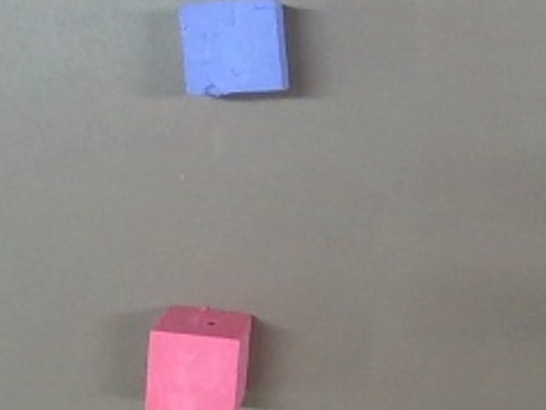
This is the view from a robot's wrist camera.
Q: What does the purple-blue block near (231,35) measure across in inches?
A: 2.5 inches
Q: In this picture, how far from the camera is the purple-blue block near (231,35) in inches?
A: 22.3 inches
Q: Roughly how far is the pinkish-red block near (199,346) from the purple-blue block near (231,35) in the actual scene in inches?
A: 8.0 inches
